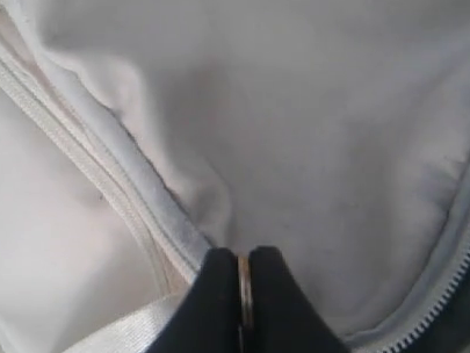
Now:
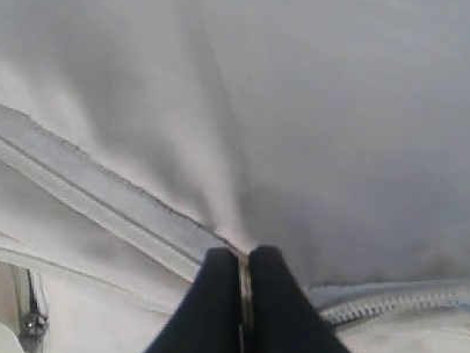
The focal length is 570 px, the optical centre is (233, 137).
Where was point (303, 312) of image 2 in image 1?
on the gripper
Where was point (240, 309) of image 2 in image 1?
on the gripper
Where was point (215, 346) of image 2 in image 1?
on the gripper
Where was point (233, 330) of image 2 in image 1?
on the gripper
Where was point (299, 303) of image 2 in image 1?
on the gripper
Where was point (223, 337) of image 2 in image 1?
on the gripper
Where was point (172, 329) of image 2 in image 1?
on the gripper
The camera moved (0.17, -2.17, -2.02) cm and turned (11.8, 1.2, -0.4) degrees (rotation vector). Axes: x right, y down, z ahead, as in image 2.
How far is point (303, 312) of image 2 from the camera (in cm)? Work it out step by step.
Match in image 1: it moves with the camera, so can't triangulate
Depth by eye ≈ 8.9 cm
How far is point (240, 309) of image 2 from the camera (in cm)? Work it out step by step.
Match in image 1: it moves with the camera, so can't triangulate
Depth by eye ≈ 9.7 cm
